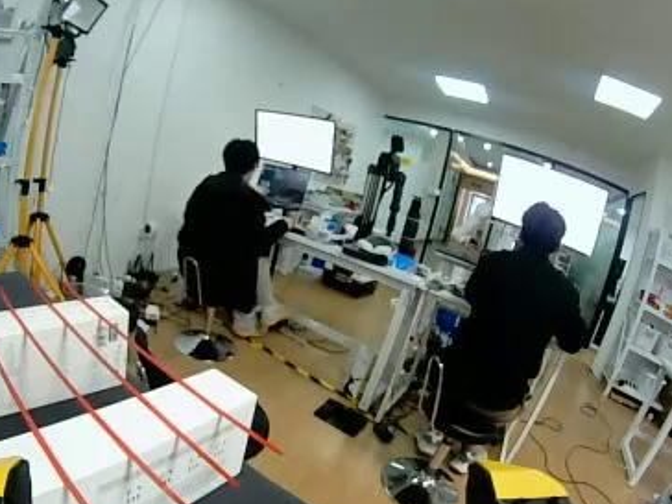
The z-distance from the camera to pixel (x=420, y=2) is 2.558 meters.
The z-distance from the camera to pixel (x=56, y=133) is 1.921 meters.
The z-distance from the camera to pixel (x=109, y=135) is 2.302 meters.
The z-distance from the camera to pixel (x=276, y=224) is 1.996 meters.
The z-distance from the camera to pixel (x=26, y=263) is 1.628 meters.
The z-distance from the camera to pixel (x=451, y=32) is 2.908 meters.
